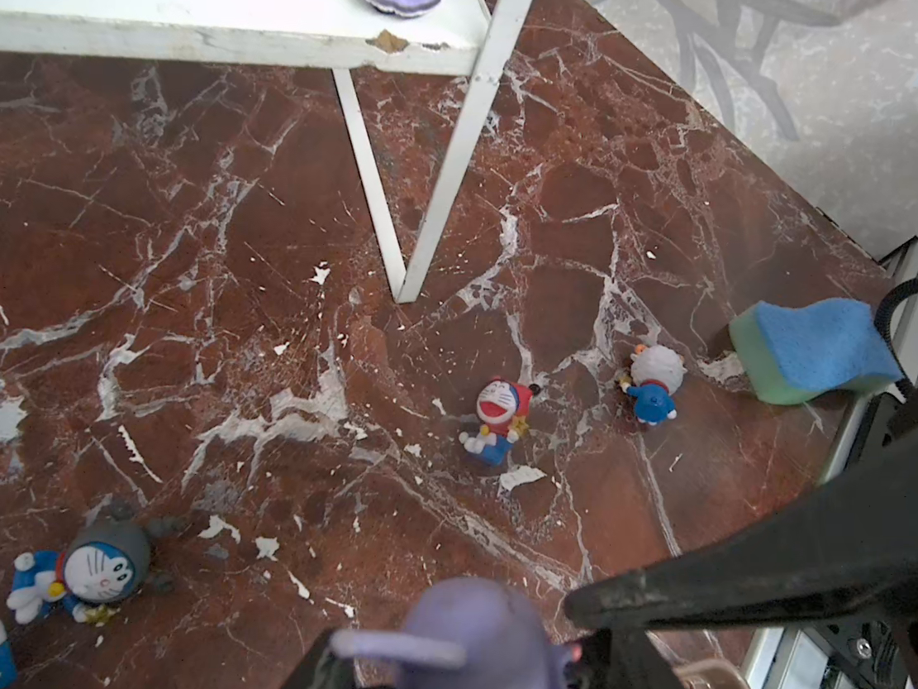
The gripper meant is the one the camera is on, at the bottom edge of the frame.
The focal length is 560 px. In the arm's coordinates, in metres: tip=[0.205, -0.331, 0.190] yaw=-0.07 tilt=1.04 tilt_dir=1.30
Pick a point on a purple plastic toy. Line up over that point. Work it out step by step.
Purple plastic toy: at (475, 672)
Spot straight below the gripper: (478, 664)
Error right in the picture ≈ 0.000 m
Error up in the picture ≈ -0.001 m
Picture right, in the arm's axes = (cos(yaw), sin(yaw)) = (cos(-0.07), sin(-0.07)) = (0.998, -0.070)
Picture up, in the arm's axes = (-sin(yaw), cos(yaw)) = (0.070, 0.998)
Move = error right · picture right + error up · picture up = 0.000 · (0.998, -0.070) + (-0.001) · (0.070, 0.998) = (0.000, -0.001) m
Goal = tip + move = (0.205, -0.331) + (0.000, -0.001) = (0.205, -0.332) m
Distance to move = √(0.000² + (-0.001)²) = 0.001 m
Lined up before the move (within 0.02 m)? 0.001 < 0.02, so yes
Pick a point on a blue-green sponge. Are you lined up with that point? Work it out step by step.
Blue-green sponge: at (810, 346)
Spot straight below the gripper: (478, 664)
Error right in the picture ≈ 0.291 m
Error up in the picture ≈ 0.187 m
Picture right, in the arm's axes = (cos(yaw), sin(yaw)) = (cos(-0.07), sin(-0.07)) = (0.998, -0.070)
Picture up, in the arm's axes = (-sin(yaw), cos(yaw)) = (0.070, 0.998)
Move = error right · picture right + error up · picture up = 0.291 · (0.998, -0.070) + 0.187 · (0.070, 0.998) = (0.304, 0.166) m
Goal = tip + move = (0.205, -0.331) + (0.304, 0.166) = (0.509, -0.165) m
Distance to move = √(0.304² + 0.166²) = 0.346 m
Lined up (within 0.02 m)? 0.346 ≥ 0.02, so no
